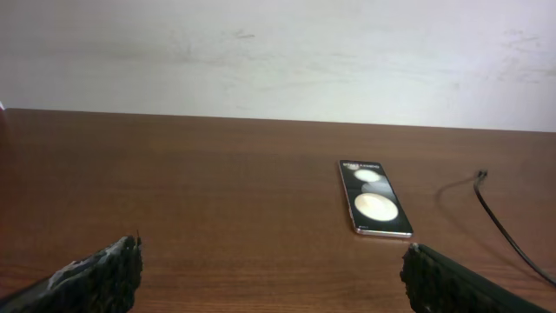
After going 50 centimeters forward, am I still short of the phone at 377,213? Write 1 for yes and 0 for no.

0

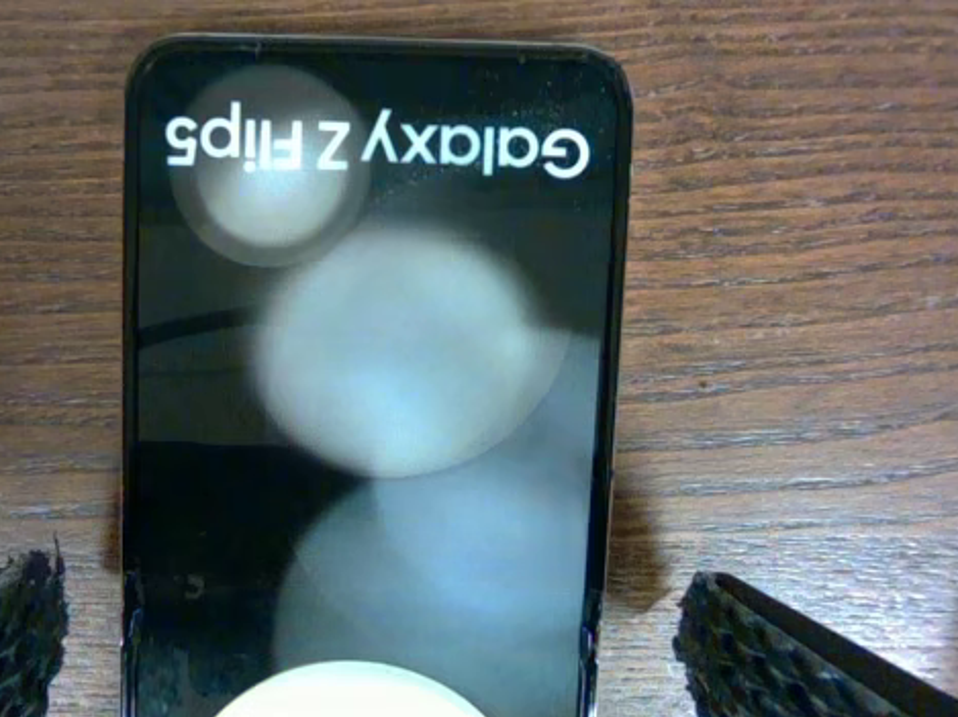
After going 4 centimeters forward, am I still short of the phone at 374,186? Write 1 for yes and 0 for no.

0

